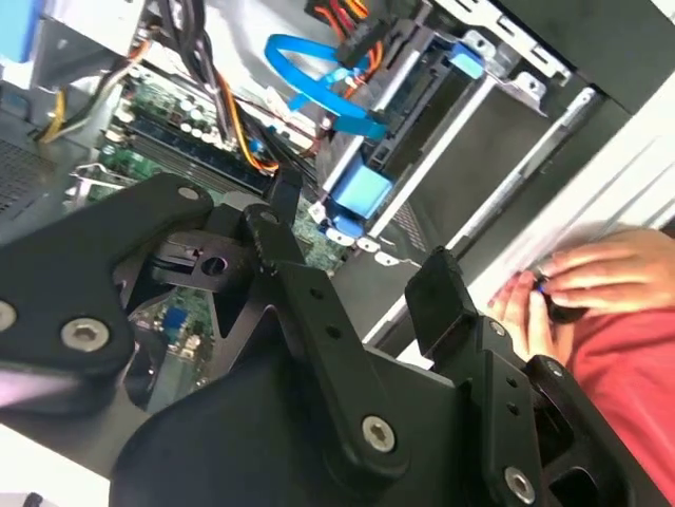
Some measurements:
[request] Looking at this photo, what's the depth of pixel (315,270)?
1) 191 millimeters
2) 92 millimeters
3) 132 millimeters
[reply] 2
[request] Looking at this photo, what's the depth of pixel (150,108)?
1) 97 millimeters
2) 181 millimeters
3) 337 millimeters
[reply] 3
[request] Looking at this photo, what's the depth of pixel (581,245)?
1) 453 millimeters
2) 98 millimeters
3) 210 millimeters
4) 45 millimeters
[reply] 1
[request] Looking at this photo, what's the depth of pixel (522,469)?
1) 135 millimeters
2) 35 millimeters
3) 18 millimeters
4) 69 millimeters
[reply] 4
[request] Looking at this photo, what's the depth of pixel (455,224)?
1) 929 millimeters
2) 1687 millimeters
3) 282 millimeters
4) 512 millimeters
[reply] 3
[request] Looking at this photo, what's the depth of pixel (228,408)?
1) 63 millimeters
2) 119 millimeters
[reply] 1
